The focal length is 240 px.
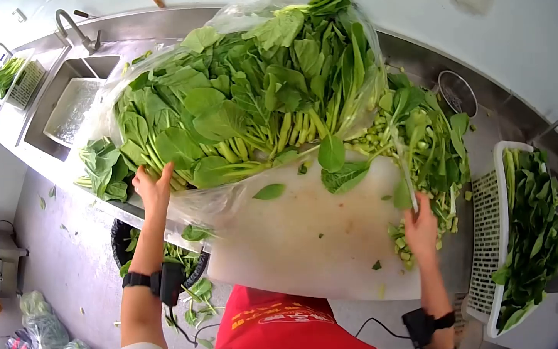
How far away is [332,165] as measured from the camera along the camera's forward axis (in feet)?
1.50

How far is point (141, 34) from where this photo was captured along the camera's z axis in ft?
2.48

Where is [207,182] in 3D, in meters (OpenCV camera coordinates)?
(-0.151, 0.018, 0.490)

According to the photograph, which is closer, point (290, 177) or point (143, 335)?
point (143, 335)

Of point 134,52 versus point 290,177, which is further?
point 134,52

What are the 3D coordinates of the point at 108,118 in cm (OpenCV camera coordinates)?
(-40.9, -13.3, 45.4)

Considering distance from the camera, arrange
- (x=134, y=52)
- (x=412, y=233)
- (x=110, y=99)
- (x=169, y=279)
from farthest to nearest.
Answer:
(x=134, y=52) → (x=110, y=99) → (x=412, y=233) → (x=169, y=279)

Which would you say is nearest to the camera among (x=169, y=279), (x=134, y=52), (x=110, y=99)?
(x=169, y=279)

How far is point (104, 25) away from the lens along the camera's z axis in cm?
71.0

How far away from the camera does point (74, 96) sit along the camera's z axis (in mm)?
859

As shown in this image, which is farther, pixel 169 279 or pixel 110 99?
pixel 110 99

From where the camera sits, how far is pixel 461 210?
553 mm

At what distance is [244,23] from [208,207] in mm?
430

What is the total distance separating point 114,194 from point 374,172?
28.01 inches

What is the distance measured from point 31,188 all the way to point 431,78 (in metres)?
3.38

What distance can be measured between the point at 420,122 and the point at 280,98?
0.39 meters

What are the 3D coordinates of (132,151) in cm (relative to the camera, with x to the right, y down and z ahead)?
(-32.4, -4.7, 45.4)

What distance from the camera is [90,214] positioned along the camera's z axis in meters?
1.43

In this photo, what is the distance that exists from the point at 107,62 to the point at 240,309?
1.26 metres

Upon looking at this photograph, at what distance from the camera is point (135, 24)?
2.251 ft

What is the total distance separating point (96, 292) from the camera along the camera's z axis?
1.21 meters

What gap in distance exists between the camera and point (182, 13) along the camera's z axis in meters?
0.72

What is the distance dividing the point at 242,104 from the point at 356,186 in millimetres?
329
